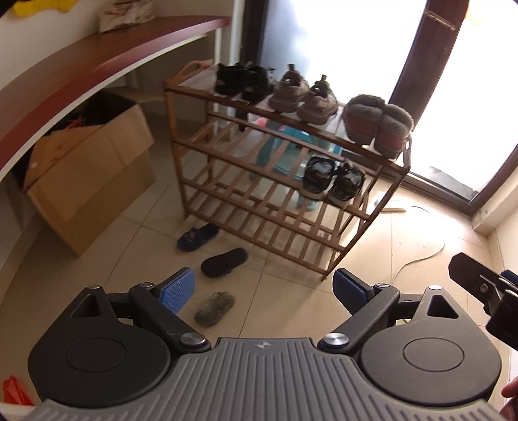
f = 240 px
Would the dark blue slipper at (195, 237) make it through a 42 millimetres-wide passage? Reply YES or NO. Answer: NO
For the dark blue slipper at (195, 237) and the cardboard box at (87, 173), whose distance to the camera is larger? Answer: The more distant is the dark blue slipper.
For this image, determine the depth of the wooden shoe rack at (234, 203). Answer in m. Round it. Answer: Looks like 0.91 metres.
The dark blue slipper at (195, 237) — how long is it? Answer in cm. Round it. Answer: Roughly 20 centimetres at its longest.
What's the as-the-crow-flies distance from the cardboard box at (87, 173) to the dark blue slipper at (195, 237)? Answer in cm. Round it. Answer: Somewhere around 54 centimetres.
